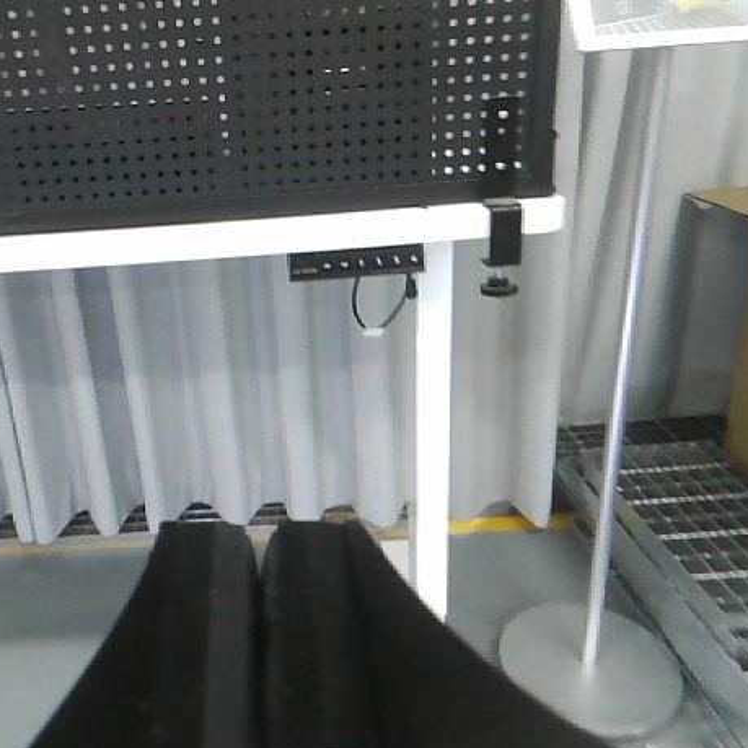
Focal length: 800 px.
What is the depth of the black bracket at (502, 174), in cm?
74.8
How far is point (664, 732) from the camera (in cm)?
121.7
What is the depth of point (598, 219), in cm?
160.6
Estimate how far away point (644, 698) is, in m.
1.250
